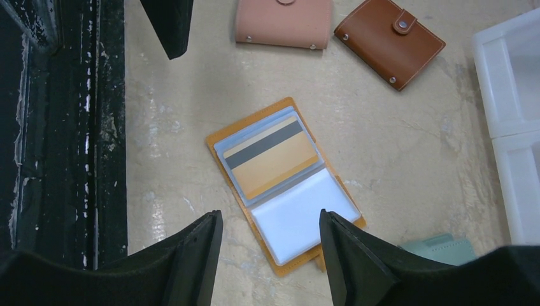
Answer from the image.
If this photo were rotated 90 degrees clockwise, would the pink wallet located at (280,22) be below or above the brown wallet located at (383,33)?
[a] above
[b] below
[a]
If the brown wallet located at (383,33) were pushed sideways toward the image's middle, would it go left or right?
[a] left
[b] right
[a]
